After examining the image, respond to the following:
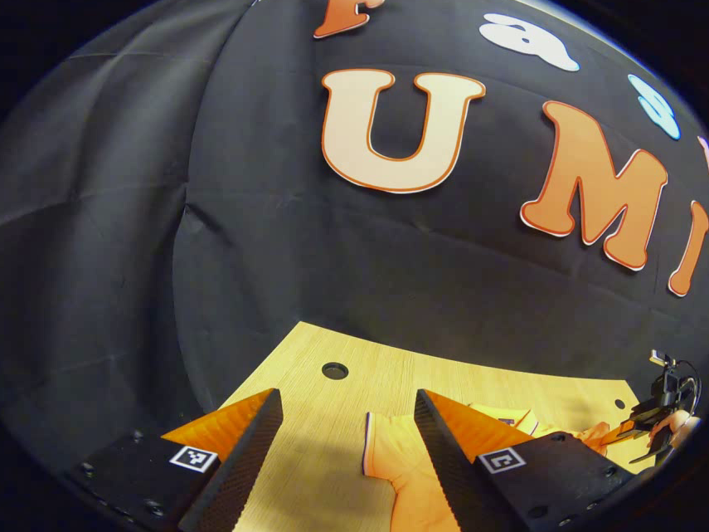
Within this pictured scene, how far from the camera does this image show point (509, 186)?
0.416 m

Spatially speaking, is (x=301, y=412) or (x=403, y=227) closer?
(x=301, y=412)

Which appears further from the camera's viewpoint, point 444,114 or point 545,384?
point 545,384

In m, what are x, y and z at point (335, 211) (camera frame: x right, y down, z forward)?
(-0.039, -0.130, 0.541)

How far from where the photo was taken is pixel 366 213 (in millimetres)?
528

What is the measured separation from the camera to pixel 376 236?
1.775 ft

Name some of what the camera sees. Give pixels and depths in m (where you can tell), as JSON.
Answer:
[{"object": "wall", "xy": [92, 225]}, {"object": "untouched sleeve", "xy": [390, 453], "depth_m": 0.309}]

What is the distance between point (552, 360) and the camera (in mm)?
526

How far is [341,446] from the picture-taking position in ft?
1.034

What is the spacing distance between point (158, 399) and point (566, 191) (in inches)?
43.83

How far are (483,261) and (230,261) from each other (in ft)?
1.804

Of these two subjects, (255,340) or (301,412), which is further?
(255,340)

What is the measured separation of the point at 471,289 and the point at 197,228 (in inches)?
24.69

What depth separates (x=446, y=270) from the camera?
20.79 inches

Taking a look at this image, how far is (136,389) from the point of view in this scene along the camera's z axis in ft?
1.395

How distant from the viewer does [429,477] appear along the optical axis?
26.0 cm

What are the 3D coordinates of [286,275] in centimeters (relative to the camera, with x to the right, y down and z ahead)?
(-15.6, 2.3, 59.2)

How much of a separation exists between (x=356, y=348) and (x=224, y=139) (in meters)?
0.621
